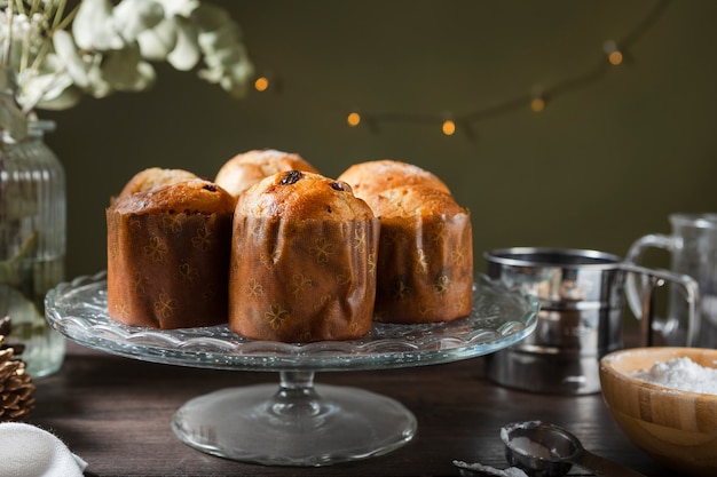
camera-nearest of the glass pitcher seen at 686,262 and the baked bread loaf seen at 302,260 - the baked bread loaf
larger object (the cake stand pedestal base seen at 293,422 vs the glass cake stand seen at 296,392) - the glass cake stand
the glass cake stand seen at 296,392 observed depth - 78.4 centimeters
